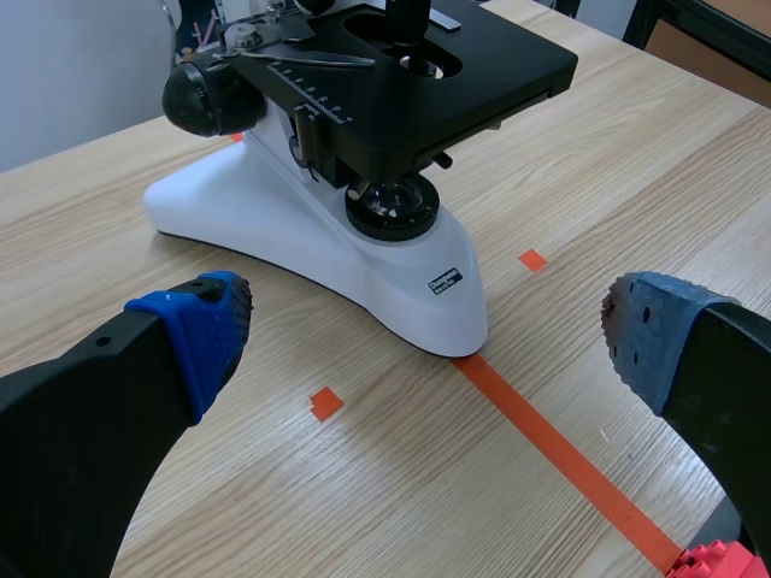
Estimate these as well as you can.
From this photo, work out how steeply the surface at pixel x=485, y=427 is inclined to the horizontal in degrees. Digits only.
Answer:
0
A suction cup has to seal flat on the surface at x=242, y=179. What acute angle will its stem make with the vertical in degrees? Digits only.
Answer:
20
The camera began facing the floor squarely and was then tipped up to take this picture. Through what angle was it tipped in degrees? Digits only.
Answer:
38
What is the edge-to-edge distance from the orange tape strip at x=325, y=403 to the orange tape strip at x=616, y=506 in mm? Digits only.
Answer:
84
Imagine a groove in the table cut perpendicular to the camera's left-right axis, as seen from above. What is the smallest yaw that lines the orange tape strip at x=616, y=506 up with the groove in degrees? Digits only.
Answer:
41
